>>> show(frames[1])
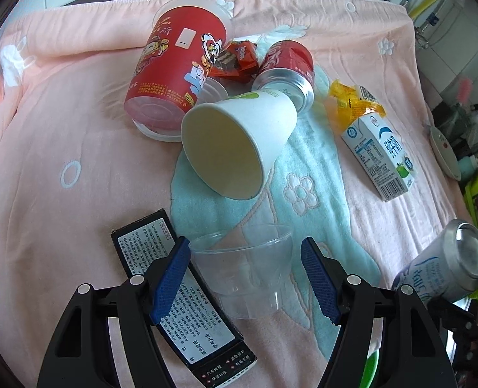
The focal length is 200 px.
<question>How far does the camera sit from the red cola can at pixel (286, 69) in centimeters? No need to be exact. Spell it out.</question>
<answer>Fifteen centimetres.</answer>
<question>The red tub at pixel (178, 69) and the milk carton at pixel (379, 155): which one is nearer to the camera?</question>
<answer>The red tub.</answer>
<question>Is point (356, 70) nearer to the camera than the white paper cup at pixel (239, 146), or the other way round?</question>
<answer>The white paper cup at pixel (239, 146).</answer>
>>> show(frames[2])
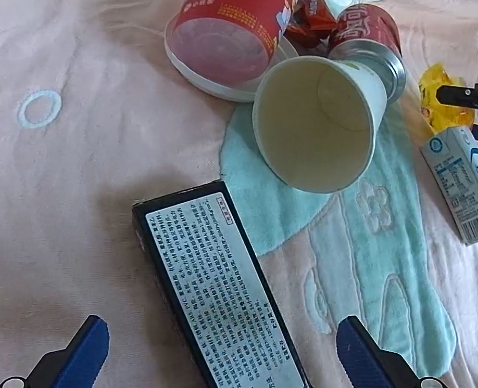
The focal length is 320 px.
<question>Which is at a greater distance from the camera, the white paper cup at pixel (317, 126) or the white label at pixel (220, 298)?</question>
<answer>The white paper cup.</answer>
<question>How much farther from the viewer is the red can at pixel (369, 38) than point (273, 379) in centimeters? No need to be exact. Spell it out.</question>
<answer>Nine centimetres.</answer>
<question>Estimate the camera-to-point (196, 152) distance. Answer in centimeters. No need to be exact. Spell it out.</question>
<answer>Seventeen centimetres.</answer>
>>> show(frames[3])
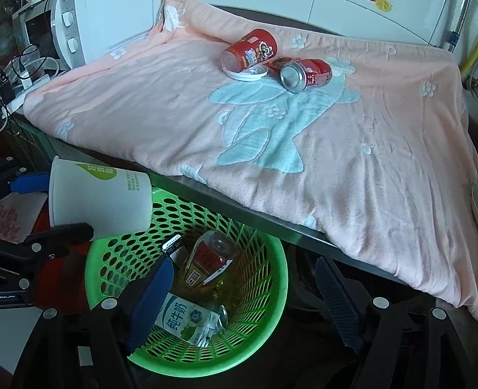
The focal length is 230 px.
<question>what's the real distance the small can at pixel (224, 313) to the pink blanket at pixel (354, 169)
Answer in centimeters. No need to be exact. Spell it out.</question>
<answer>Thirty-two centimetres.</answer>
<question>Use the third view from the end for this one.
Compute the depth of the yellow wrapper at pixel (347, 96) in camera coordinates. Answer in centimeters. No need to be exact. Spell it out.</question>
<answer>Twenty centimetres.</answer>
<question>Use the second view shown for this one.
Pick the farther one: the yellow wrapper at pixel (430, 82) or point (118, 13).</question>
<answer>The yellow wrapper at pixel (430, 82).</answer>
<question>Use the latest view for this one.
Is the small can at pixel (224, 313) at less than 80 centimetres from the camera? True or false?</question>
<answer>True.</answer>
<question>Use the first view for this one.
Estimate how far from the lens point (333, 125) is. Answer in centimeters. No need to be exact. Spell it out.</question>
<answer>Twenty-three centimetres.</answer>
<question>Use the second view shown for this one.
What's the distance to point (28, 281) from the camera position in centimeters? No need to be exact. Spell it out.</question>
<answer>Eleven centimetres.</answer>
